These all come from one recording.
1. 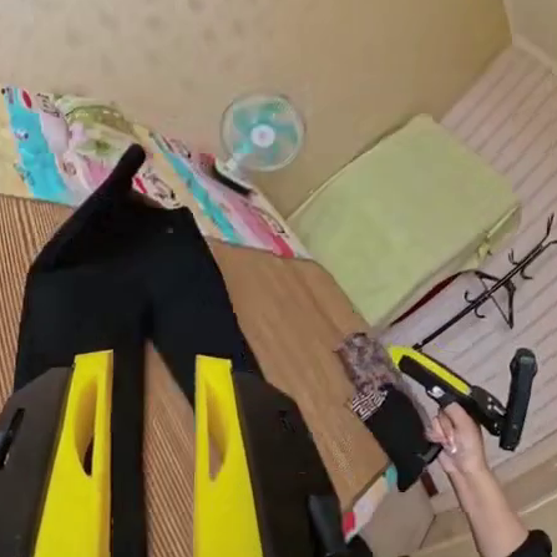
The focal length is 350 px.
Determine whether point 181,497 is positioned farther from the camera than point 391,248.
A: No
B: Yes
A: No
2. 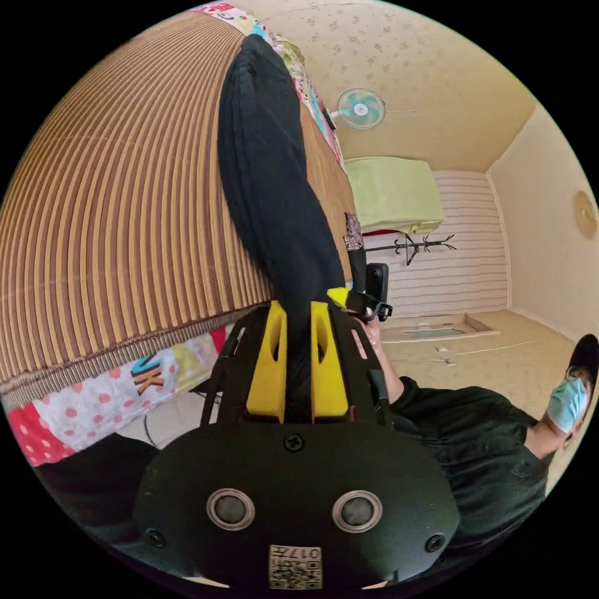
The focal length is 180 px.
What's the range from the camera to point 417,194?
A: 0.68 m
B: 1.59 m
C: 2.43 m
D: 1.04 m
B: 1.59 m
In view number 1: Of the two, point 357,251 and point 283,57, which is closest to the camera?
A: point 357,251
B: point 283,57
B: point 283,57
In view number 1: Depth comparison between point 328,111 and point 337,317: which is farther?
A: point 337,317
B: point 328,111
B: point 328,111
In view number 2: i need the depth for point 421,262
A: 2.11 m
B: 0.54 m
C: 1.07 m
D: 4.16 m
A: 2.11 m
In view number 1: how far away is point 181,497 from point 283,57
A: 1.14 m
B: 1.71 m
B: 1.71 m
